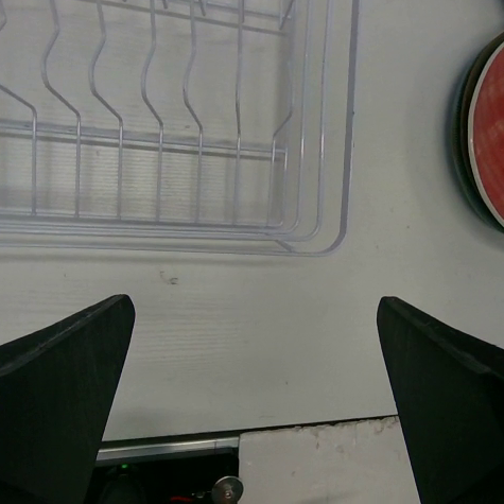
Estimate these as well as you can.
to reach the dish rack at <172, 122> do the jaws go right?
no

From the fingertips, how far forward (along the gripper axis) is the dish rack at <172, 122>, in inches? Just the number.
8.7

